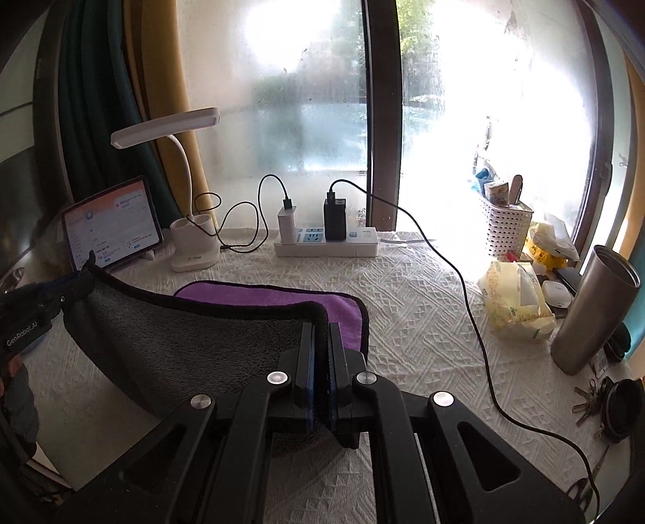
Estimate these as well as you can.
- the surface at (449,372) z distance from camera (mm): 227
- the surface at (504,267) camera depth (mm): 279
- estimated depth of the surface at (234,117) (mm): 520
- the surface at (462,89) depth from viewpoint (mm): 398
- the surface at (486,302) z-depth (mm): 263
- the surface at (324,256) camera range (mm): 441
- 3D dist the surface at (324,256) to the surface at (486,302) (mm): 279
